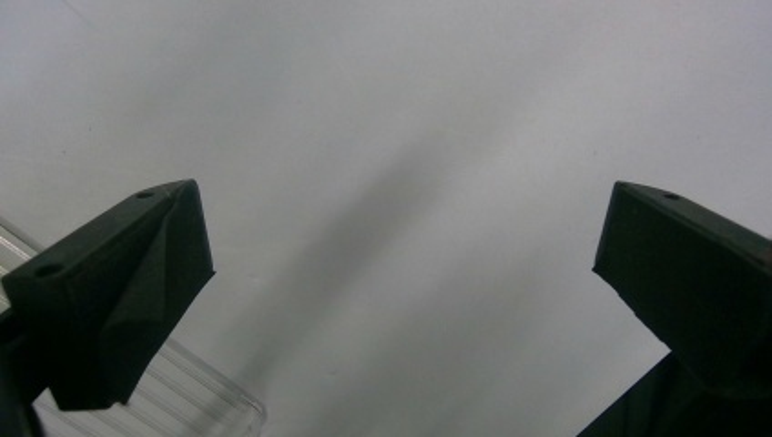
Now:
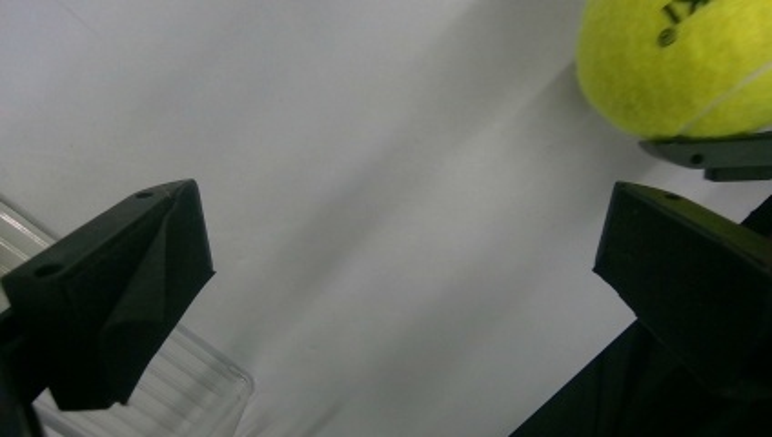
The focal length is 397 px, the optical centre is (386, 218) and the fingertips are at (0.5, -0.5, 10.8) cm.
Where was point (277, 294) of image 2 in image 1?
[291, 315]
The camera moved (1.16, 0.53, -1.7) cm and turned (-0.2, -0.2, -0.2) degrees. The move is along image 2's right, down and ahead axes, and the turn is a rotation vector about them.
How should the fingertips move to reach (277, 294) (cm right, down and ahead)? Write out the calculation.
In image 1: (291, 315)
Lens distortion: small
Corrected for the turn = (291, 315) rotated by (0.2, 0.2, 0.2) degrees = (292, 313)
Shift in y = 313 − 294 = 19 px
Pixels from centre = 313 − 218 = 95 px
Depth = (focal length × move down − pixels from centre × move ahead) / shift = (397 × 0.53 − 95 × (-1.7)) / 19 = (210.41 − (-161.5)) / 19 = 371.91 / 19 = 19.6 cm
Right of the camera = (x − centre x) × depth / focal length = (277 − 386) × 19.6 / 397 = -5.4 cm
Down from the camera = (y − centre y) × depth / focal length = (294 − 218) × 19.6 / 397 = 3.8 cm
From the fingertips = (right, down, depth) − fingertips = (-5.4, 3.8, 19.6) − (0.5, -0.5, 10.8) = (-5.9, 4.3, 8.8) cm
Between the fingers? no
